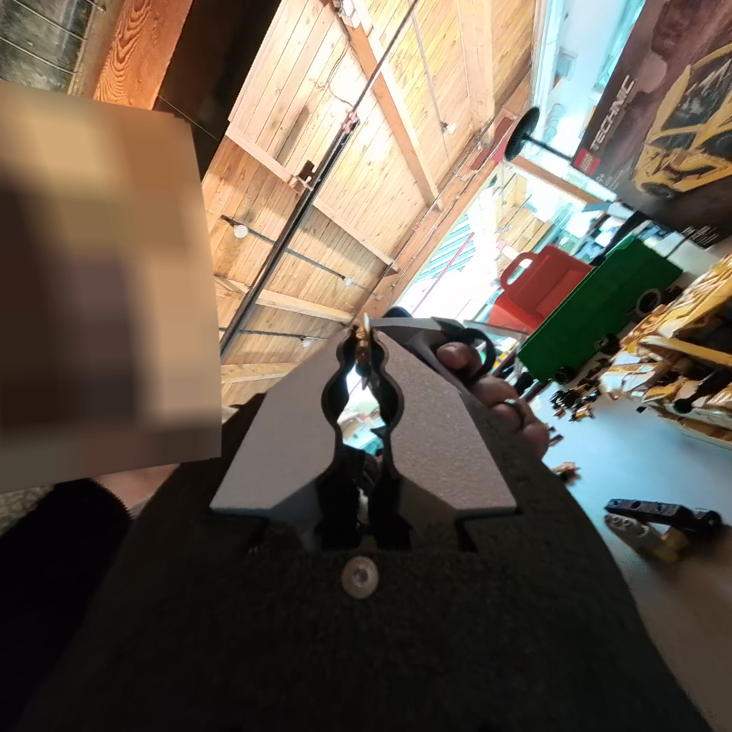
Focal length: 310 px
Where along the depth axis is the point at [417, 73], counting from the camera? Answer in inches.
134.5in
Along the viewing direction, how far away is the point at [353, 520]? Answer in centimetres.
29.3cm
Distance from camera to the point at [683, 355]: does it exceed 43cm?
Nope
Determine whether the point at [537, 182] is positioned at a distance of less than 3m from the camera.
Nope
